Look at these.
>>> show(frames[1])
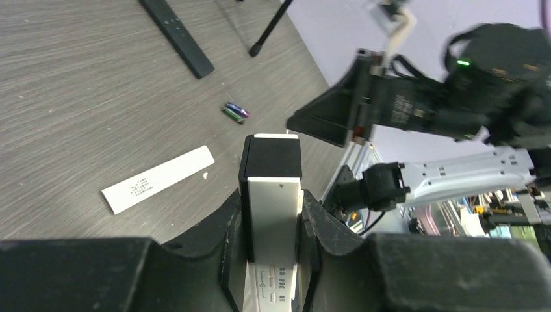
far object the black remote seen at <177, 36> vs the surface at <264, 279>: black remote seen at <177, 36>
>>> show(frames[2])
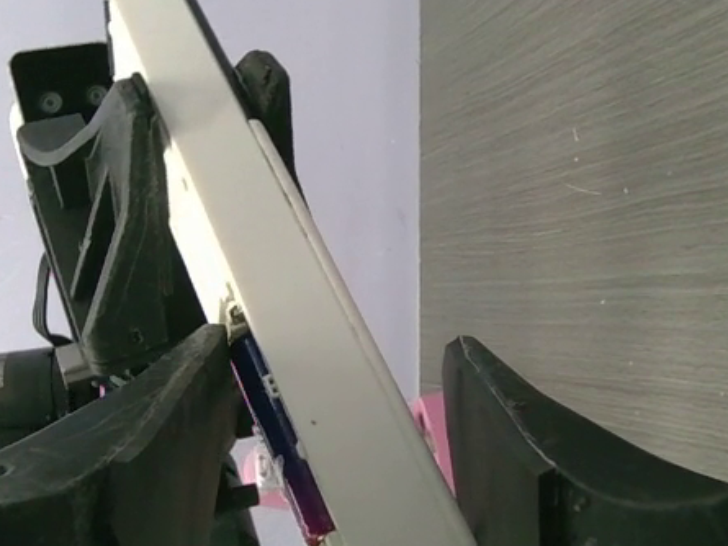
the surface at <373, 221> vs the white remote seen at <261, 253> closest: white remote seen at <261, 253>
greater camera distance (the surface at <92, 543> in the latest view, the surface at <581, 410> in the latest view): surface at <581, 410> in the latest view
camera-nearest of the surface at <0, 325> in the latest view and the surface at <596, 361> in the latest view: surface at <596, 361> in the latest view
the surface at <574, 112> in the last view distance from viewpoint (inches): 19.5
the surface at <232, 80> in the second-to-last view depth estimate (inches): 19.5
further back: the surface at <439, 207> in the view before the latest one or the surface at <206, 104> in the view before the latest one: surface at <439, 207> in the view before the latest one
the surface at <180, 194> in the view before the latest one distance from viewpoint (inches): 14.0
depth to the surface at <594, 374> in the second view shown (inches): 18.5
